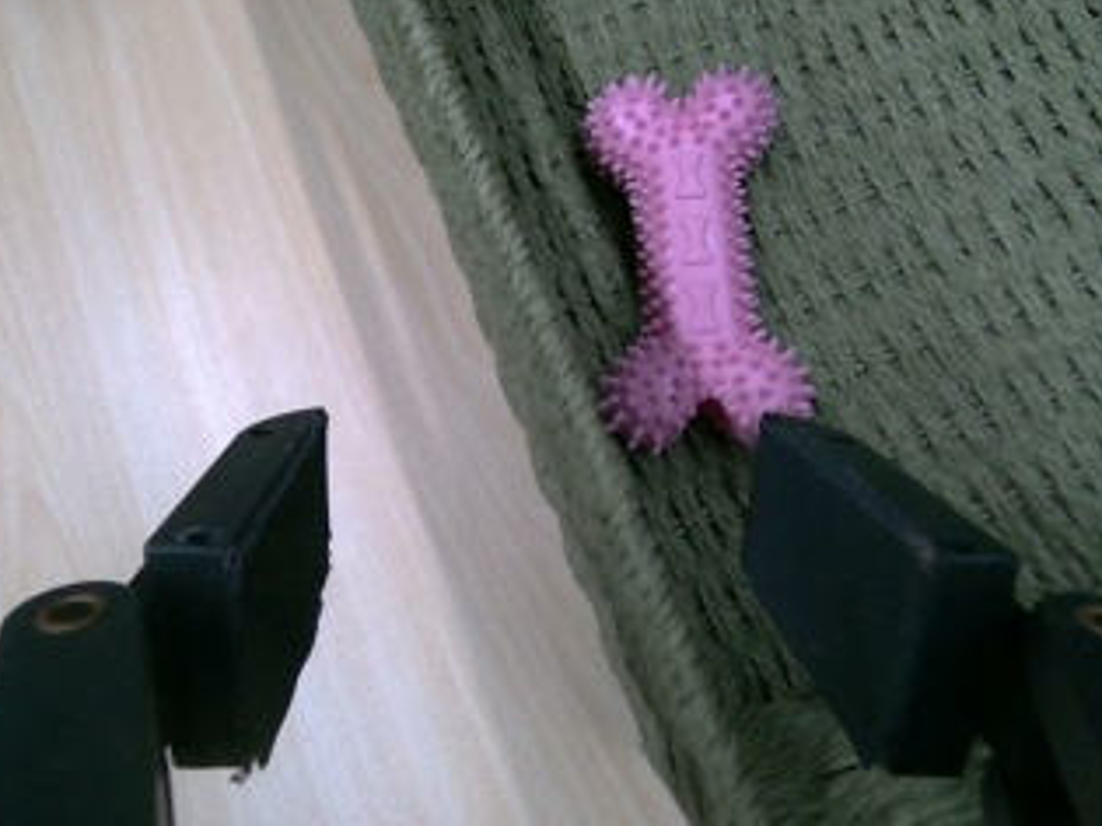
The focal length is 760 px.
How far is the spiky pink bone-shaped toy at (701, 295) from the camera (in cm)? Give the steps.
Physical size ≈ 9.6 cm
Edges: (689, 96), (709, 410)
Apparent size = √((709 − 689)² + (410 − 96)²) = 315 px
Depth = focal length × physical size ÷ apparent size = 760 × 9.6 ÷ 315 = 23.2 cm
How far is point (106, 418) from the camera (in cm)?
26.8
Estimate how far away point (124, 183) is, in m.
0.287
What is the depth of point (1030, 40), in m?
0.249
